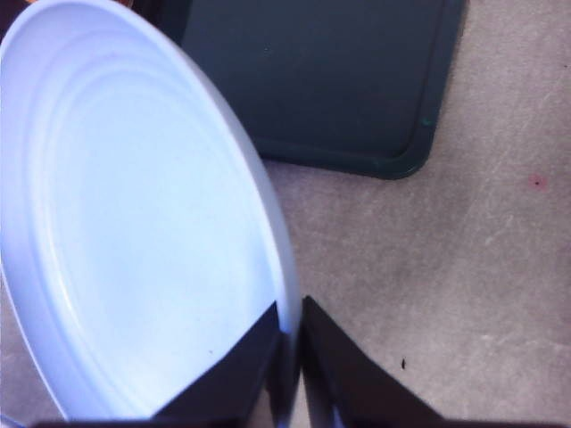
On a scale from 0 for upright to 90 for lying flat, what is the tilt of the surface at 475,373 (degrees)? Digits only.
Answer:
90
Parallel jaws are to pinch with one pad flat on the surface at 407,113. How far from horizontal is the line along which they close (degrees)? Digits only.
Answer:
89
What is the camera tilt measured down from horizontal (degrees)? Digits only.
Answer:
68
